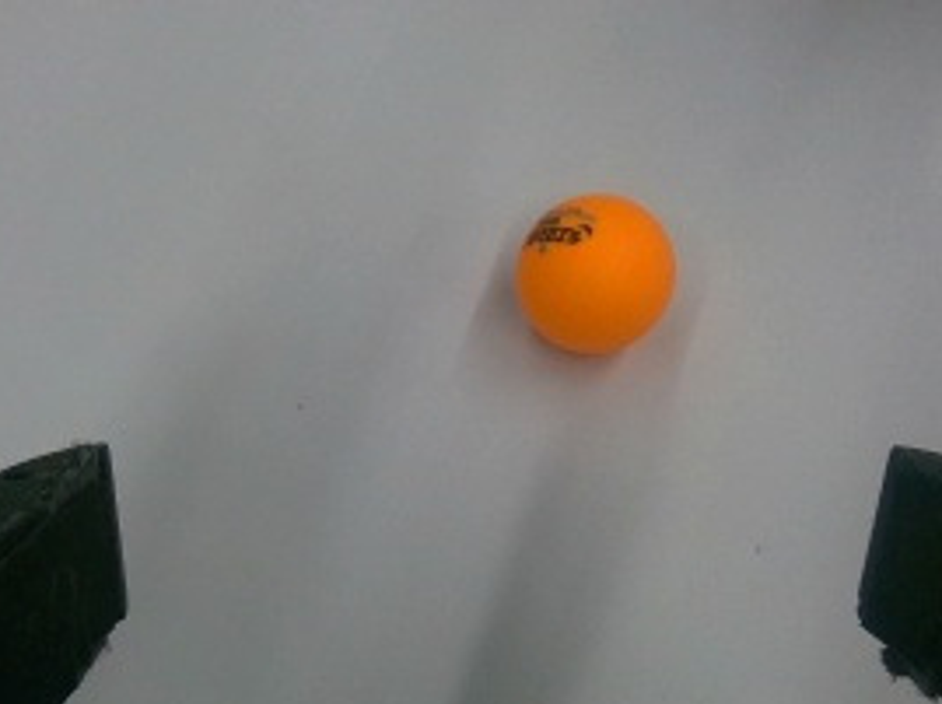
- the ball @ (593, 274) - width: 3.9 cm.
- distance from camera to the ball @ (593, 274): 18.1 cm.
